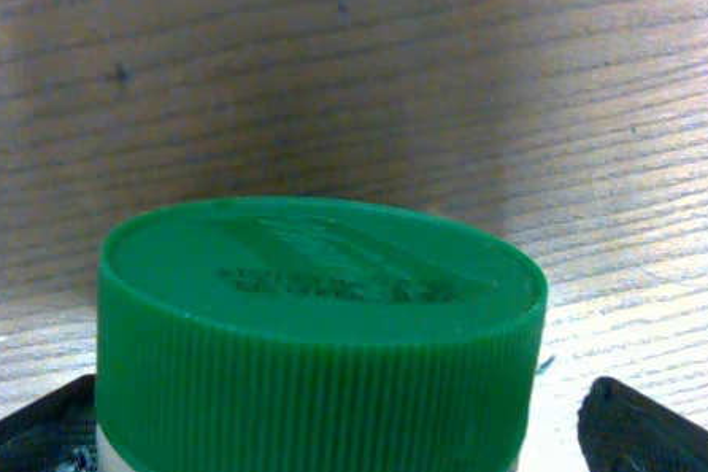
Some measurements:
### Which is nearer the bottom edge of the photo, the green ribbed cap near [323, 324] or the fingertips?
The fingertips

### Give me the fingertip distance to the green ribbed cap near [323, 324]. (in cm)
Around 3.6 centimetres

